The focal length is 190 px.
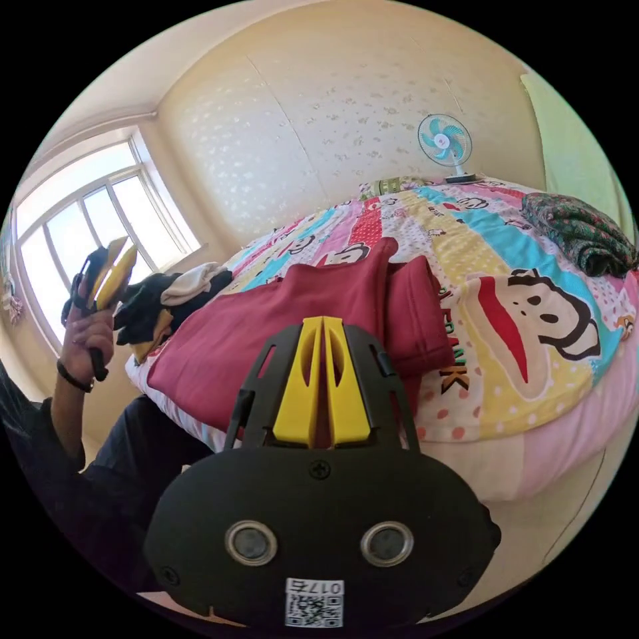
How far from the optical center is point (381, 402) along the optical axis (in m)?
0.068

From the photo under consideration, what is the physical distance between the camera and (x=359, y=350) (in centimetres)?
9.2

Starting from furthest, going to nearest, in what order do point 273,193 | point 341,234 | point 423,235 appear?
point 273,193 > point 341,234 > point 423,235

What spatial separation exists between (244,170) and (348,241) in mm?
1867

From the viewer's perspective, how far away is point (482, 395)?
4.53 inches

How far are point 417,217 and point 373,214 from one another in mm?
326

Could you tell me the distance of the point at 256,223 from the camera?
6.390 ft

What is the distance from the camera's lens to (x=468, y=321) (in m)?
0.175

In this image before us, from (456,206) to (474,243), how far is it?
403 mm

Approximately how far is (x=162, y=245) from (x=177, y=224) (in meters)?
0.338

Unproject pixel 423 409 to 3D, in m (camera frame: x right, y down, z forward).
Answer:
(0.088, 0.072, 0.136)

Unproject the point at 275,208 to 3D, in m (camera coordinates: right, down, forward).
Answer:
(-0.492, -1.270, 1.787)

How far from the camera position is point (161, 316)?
66.3 cm

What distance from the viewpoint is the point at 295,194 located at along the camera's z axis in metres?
1.644

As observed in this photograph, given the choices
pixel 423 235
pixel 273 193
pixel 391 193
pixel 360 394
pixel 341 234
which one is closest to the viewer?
pixel 360 394

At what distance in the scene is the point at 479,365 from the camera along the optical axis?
0.133m

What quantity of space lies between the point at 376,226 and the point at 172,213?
2500 millimetres

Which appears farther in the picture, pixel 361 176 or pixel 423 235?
pixel 361 176

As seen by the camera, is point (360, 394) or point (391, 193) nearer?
point (360, 394)

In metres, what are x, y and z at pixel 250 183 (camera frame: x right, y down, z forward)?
(-0.765, -1.538, 1.609)

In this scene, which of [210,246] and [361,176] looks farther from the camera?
[210,246]

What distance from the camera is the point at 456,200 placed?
0.581 meters

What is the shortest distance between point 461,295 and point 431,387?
0.135 m
